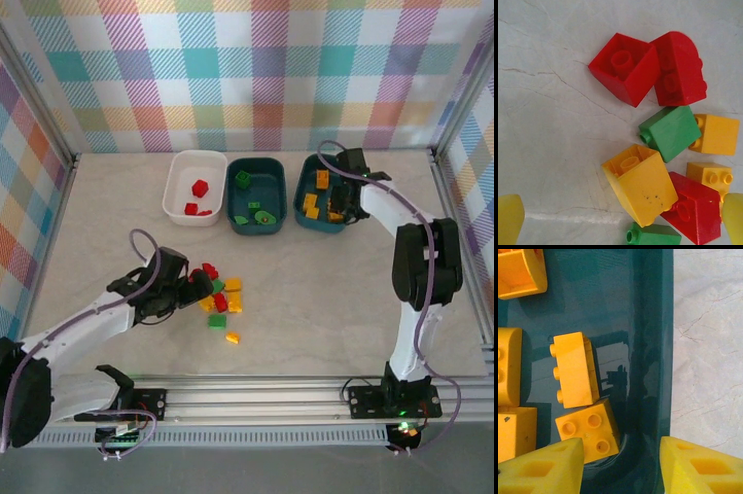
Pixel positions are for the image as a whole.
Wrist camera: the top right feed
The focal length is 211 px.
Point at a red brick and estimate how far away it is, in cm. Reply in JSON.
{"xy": [694, 208], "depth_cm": 12.7}
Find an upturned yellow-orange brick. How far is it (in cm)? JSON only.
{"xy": [640, 185], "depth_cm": 12.7}
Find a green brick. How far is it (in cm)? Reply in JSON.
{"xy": [672, 133], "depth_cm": 15.2}
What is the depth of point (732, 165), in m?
0.20
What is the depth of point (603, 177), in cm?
15.2
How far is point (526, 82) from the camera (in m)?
0.13
